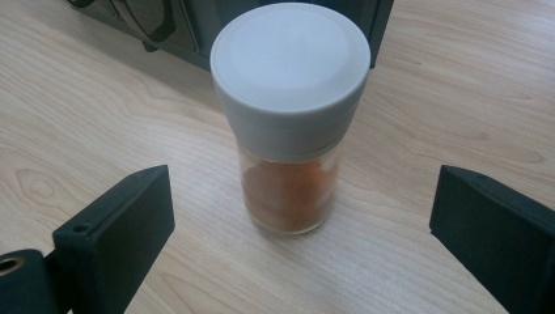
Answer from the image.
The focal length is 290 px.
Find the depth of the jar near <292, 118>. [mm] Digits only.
84
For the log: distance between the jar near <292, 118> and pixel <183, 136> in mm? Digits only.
170
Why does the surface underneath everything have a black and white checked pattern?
It isn't checked; it has a pale wood-grain look.
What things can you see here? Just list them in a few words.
Lidded jar, wood-look surface, gripper fingers, dark object behind
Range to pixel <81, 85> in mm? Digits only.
270
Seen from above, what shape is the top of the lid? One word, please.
Round
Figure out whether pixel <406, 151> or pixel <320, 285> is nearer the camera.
pixel <320, 285>
